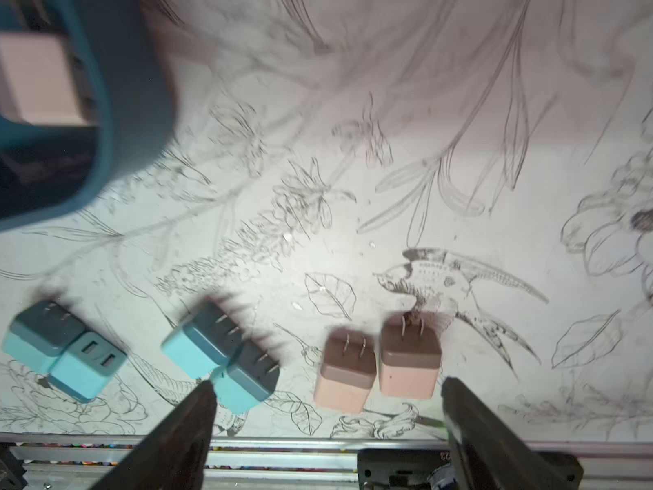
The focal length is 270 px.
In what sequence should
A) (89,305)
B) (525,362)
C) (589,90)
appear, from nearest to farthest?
(589,90)
(525,362)
(89,305)

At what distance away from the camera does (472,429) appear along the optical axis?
0.077m

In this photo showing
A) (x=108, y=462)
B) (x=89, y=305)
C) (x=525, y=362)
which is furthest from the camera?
(x=108, y=462)

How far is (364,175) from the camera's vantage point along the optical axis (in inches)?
7.27

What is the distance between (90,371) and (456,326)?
1.015 ft

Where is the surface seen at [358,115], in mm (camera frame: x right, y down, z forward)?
(20, -76, 172)

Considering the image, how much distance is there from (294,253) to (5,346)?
0.849 feet

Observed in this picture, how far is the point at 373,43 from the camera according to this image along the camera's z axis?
15.8cm

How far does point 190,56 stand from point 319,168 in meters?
0.101

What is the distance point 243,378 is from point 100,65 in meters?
0.204

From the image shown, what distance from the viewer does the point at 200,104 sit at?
180 millimetres

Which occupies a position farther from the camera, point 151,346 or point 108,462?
point 108,462

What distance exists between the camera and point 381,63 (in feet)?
0.528

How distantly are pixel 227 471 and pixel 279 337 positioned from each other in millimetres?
191

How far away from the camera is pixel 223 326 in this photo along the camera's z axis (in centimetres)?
22.8

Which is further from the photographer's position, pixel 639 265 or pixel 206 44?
pixel 639 265

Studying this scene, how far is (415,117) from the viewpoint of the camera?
169 mm

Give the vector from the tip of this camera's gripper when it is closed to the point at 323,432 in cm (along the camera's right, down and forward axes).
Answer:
(-0.5, 12.4, 18.0)

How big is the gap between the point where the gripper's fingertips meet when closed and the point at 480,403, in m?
0.046

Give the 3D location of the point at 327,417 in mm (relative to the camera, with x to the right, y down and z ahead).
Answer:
(1, 155, 268)

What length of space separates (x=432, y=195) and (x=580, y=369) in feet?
0.618

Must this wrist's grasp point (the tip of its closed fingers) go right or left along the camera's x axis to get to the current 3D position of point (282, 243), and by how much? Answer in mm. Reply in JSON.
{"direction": "left", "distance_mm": 35}

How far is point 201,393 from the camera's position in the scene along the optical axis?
0.088 metres

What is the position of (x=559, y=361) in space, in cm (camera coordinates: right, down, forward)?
(18.9, 8.8, 22.1)

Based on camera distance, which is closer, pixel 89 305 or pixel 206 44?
pixel 206 44

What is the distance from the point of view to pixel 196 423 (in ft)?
0.275

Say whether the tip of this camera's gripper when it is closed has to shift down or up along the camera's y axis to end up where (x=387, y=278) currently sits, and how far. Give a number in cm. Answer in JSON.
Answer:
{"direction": "up", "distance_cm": 2.6}
